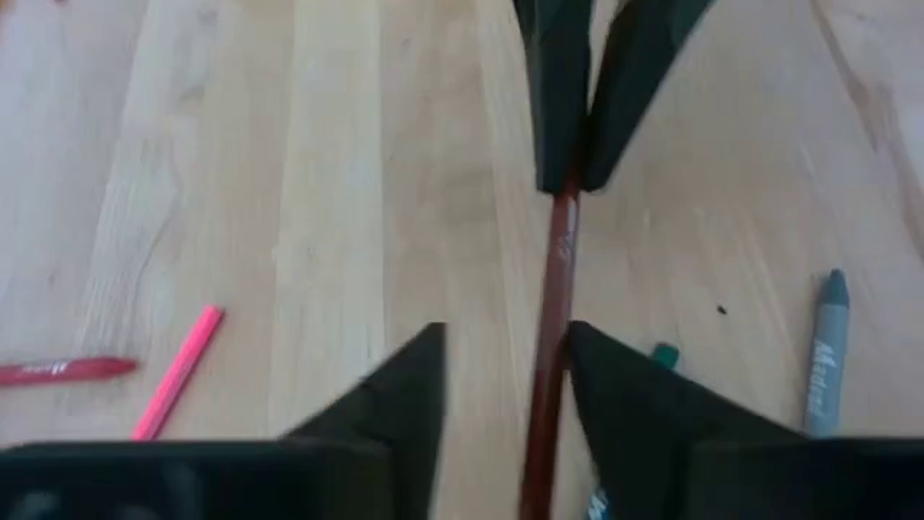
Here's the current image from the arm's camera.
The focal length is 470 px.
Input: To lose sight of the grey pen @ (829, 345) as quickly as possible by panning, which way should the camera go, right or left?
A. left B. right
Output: A.
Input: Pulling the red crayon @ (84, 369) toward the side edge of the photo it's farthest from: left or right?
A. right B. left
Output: A.
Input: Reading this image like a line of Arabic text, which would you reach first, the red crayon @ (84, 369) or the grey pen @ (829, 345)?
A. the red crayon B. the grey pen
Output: B.
